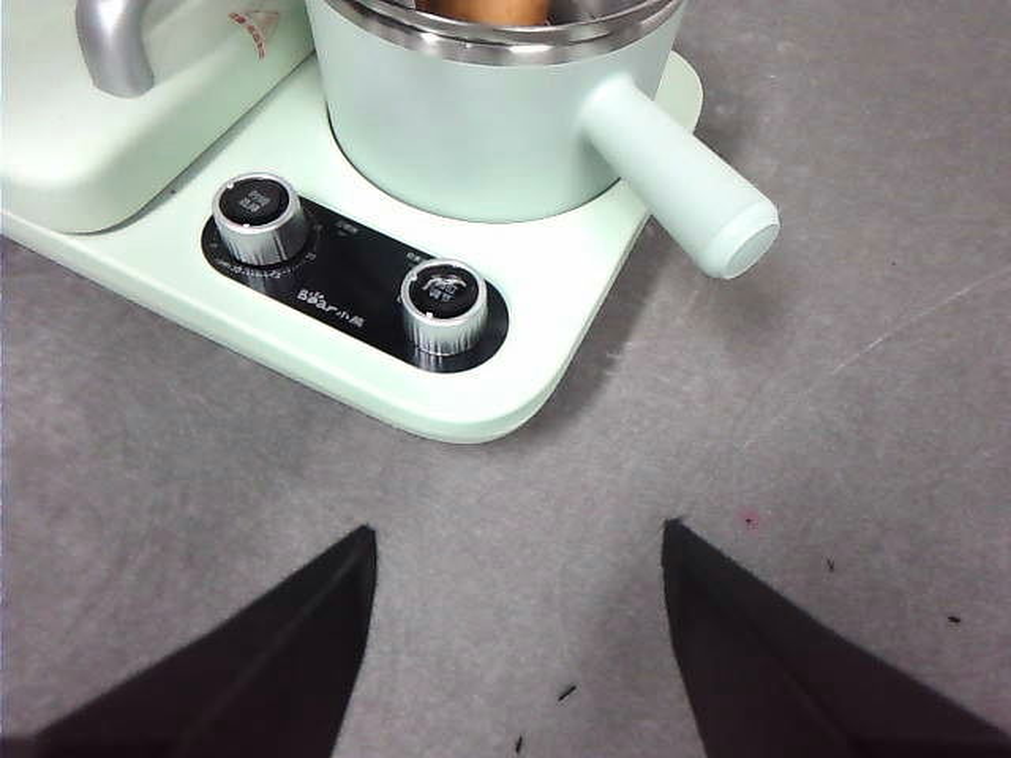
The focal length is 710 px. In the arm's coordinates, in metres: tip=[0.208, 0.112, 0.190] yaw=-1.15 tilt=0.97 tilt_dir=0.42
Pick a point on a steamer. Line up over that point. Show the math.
Steamer: at (476, 128)
Spot straight below the gripper: (511, 719)
Error right in the image: about -0.018 m
Error up in the image: about 0.183 m
Image right, in the arm's axes = (cos(yaw), sin(yaw)) = (cos(-1.15), sin(-1.15)) = (0.408, -0.913)
Image up, in the arm's axes = (-sin(yaw), cos(yaw)) = (0.913, 0.408)
Move = error right * image right + error up * image up = -0.018 * (0.408, -0.913) + 0.183 * (0.913, 0.408) = (0.160, 0.091) m
Target = tip + move = (0.208, 0.112) + (0.160, 0.091) = (0.368, 0.203) m
Length of the move = sqrt(0.160^2 + 0.091^2) = 0.184 m
Lined up to begin with (within 0.02 m)? 0.184 >= 0.02, so no
